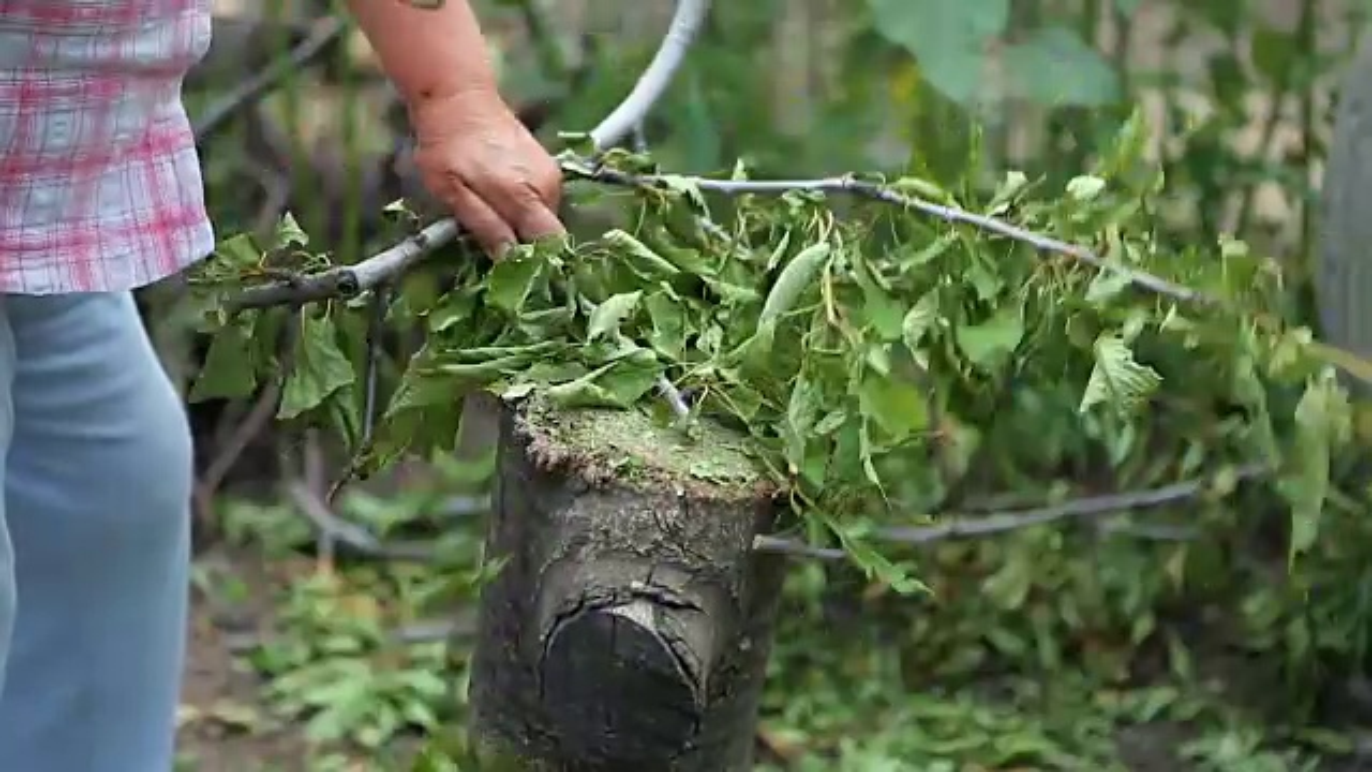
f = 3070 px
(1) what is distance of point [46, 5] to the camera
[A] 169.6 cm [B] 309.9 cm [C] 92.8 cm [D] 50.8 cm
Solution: [A] 169.6 cm
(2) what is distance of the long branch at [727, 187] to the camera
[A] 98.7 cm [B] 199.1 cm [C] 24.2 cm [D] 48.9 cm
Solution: [B] 199.1 cm
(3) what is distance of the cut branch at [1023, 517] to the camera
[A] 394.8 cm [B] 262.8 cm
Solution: [B] 262.8 cm
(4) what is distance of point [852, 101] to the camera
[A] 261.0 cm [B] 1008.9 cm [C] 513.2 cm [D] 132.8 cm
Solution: [A] 261.0 cm
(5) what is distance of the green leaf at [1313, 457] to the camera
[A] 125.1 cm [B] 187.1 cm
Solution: [B] 187.1 cm
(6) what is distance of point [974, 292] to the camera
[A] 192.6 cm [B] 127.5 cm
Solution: [A] 192.6 cm
